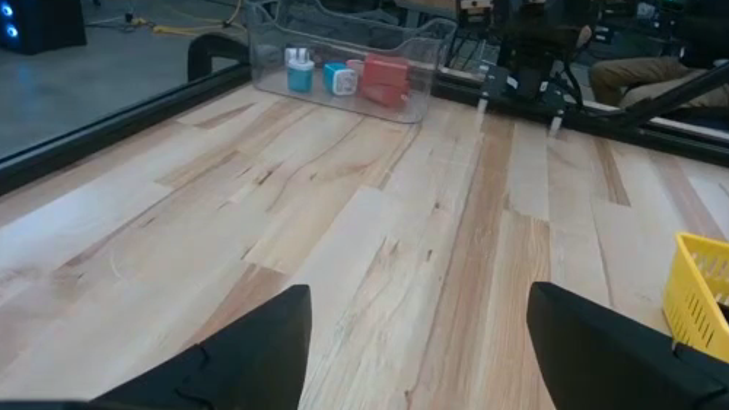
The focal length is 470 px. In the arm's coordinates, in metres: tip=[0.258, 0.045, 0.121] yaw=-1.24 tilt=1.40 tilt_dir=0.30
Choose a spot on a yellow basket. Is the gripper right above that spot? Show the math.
Yellow basket: at (728, 275)
Where the gripper would land: below the picture
Offset right in the picture ~ 0.254 m
Offset up in the picture ~ 0.186 m
Picture right, in the arm's axes = (cos(yaw), sin(yaw)) = (cos(-1.24), sin(-1.24)) = (0.325, -0.946)
Picture up, in the arm's axes = (-sin(yaw), cos(yaw)) = (0.946, 0.325)
Move = offset right * picture right + offset up * picture up = 0.254 * (0.325, -0.946) + 0.186 * (0.946, 0.325) = (0.259, -0.180) m
Target = tip + move = (0.258, 0.045) + (0.259, -0.180) = (0.517, -0.135) m
Length of the move = sqrt(0.259**2 + (-0.180)**2) = 0.315 m
Lined up (within 0.02 m)? 0.315 >= 0.02, so no
